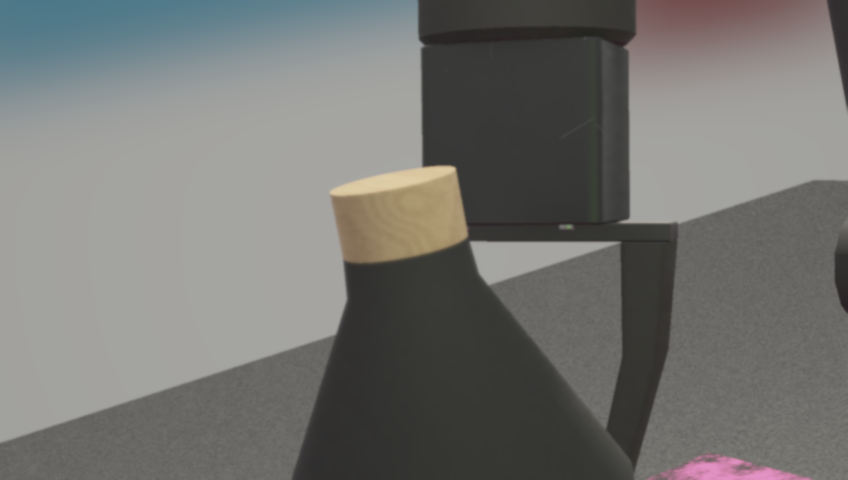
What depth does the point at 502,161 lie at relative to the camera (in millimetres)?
432

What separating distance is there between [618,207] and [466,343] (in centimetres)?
14.7

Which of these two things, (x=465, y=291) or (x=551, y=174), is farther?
(x=551, y=174)

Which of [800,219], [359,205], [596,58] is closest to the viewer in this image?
[359,205]

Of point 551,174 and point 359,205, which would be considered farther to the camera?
point 551,174

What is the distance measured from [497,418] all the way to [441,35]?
16.2cm

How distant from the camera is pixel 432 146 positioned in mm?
440

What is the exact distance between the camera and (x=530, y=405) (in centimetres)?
31.5

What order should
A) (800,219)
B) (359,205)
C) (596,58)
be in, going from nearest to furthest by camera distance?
(359,205) → (596,58) → (800,219)

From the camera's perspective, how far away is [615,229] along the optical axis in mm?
439

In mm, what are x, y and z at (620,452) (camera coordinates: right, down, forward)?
(47, 51, 335)

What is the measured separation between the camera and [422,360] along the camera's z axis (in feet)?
1.02

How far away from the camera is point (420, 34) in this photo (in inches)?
17.56

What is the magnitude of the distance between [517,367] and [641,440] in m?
0.15

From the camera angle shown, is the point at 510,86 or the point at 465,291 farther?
the point at 510,86

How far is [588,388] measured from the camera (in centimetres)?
391.7

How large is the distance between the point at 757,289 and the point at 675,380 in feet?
3.05

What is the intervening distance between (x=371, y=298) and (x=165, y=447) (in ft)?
12.89

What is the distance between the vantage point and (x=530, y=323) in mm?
4764

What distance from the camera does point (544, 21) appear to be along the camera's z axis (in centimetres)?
41.8

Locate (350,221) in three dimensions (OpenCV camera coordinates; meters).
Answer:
(-0.017, -0.004, 0.318)

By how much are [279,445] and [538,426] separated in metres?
3.69

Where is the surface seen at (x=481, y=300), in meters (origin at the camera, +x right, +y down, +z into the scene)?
(0.013, 0.014, 0.322)
